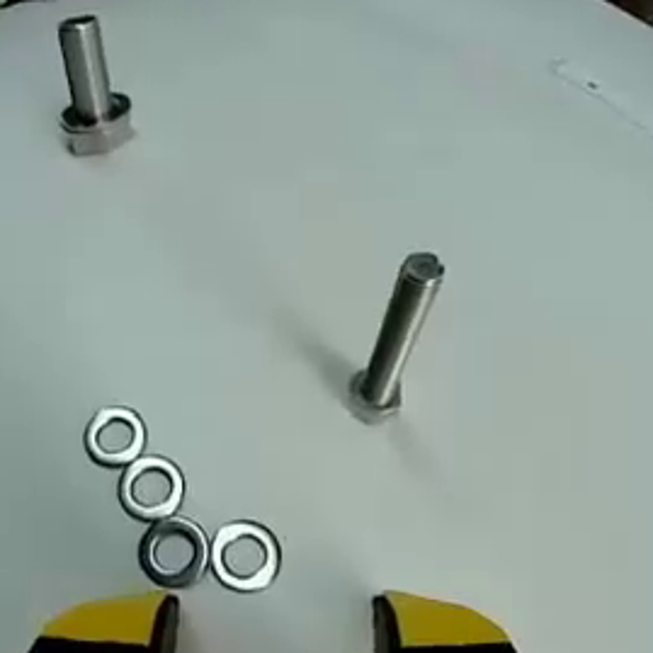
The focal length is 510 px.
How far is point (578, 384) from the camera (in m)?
0.162
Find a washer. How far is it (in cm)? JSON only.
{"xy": [229, 532], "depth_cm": 13.7}
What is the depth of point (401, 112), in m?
0.253
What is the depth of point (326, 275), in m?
0.186
